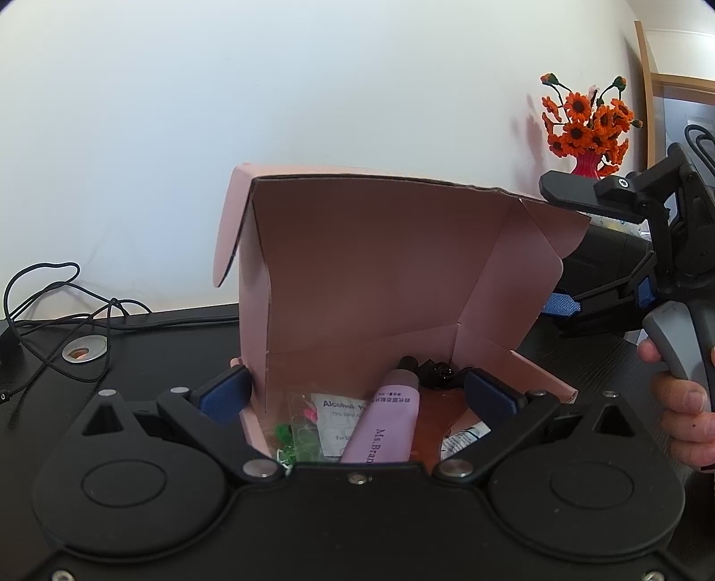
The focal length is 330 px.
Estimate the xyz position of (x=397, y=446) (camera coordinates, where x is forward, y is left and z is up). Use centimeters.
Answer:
(15.7, -2.0, -7.9)

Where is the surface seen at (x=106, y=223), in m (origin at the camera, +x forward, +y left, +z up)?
(0.314, 0.306, 0.083)

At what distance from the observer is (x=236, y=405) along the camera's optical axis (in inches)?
4.66

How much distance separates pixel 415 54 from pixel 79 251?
574 millimetres

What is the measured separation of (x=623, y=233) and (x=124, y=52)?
73.5 cm

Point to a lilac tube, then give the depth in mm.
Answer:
(384, 424), 171 mm

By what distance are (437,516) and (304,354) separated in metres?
0.151

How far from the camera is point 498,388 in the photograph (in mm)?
106

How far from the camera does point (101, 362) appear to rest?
0.239 m

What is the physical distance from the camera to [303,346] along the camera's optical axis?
7.35 inches

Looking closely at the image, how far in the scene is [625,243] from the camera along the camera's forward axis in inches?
14.96

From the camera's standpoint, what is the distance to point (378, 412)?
0.179 meters

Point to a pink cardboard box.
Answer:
(527, 371)

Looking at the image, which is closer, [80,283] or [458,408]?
[458,408]

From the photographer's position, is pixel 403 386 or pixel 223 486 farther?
pixel 403 386

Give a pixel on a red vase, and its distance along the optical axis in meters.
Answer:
[586, 165], 0.564 meters

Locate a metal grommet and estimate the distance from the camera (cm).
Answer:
[85, 352], 24.2 cm

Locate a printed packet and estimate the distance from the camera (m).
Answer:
[464, 436], 0.187 m

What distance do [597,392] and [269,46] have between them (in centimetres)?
55.6

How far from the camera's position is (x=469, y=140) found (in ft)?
1.788

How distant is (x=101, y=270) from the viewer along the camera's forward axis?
12.79 inches

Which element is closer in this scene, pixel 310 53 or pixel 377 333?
pixel 377 333

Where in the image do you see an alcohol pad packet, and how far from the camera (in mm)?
(335, 420), 182 mm
